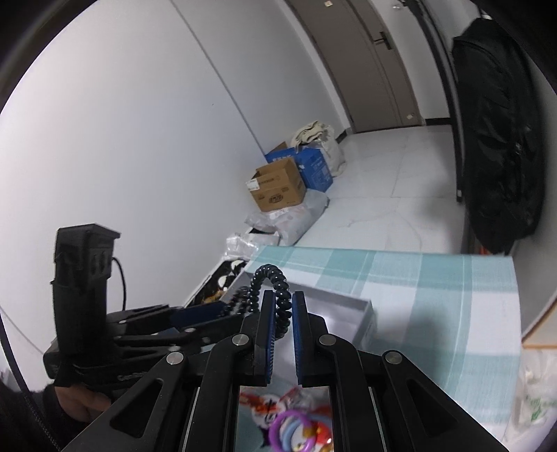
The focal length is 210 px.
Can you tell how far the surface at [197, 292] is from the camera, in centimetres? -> 103.4 cm
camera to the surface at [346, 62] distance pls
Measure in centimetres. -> 157.8 cm
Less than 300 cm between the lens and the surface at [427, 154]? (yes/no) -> yes
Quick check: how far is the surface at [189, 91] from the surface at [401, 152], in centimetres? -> 152.9 cm
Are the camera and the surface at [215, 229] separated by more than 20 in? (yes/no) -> yes
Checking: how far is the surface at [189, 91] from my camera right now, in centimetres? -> 86.6 cm
